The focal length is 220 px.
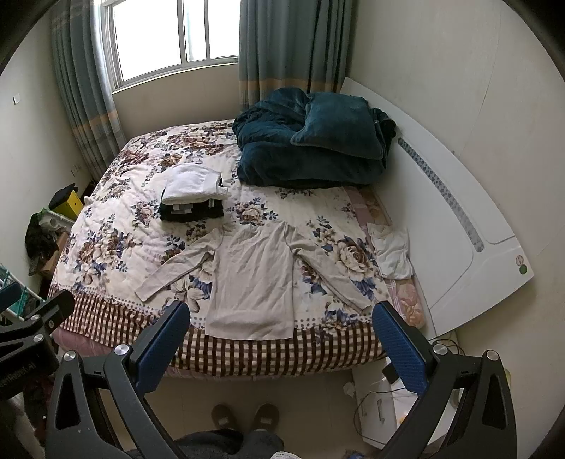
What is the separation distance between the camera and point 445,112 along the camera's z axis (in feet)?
1.754

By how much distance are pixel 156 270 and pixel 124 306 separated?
195 millimetres

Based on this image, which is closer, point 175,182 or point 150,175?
point 175,182

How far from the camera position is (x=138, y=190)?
1013 millimetres

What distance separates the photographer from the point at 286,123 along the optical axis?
104.7cm

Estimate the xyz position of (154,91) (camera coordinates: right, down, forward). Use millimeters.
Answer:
(-1121, -1301, 1362)

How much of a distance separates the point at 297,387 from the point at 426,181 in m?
1.242

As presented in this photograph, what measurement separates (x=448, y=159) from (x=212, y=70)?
177.3cm

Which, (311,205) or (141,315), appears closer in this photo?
(141,315)

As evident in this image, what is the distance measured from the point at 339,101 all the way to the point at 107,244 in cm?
135.2

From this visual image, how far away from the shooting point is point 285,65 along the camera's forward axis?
130.3cm

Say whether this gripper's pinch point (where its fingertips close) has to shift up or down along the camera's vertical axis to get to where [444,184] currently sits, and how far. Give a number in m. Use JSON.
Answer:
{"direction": "up", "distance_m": 0.230}

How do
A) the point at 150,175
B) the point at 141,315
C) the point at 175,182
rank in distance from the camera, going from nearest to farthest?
the point at 141,315 → the point at 175,182 → the point at 150,175

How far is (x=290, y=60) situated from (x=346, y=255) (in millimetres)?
1534

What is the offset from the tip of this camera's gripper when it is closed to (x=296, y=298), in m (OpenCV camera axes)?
(0.047, 0.157, 0.575)

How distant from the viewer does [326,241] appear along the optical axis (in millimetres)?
836

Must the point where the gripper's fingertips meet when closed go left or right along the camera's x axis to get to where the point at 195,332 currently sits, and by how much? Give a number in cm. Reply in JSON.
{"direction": "left", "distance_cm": 27.0}

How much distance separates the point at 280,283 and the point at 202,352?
13.34 inches

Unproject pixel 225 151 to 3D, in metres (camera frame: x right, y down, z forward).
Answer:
(-0.341, -0.530, 1.235)

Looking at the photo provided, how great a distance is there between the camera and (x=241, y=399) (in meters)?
1.007

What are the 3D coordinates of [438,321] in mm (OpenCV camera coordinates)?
(569, 298, 609)

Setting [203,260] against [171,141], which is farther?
[171,141]

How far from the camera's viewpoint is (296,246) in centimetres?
80.3

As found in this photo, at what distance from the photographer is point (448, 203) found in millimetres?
591

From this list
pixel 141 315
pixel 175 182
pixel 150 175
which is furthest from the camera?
pixel 150 175

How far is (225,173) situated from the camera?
107.6 cm

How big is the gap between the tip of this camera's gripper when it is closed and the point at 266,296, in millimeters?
581
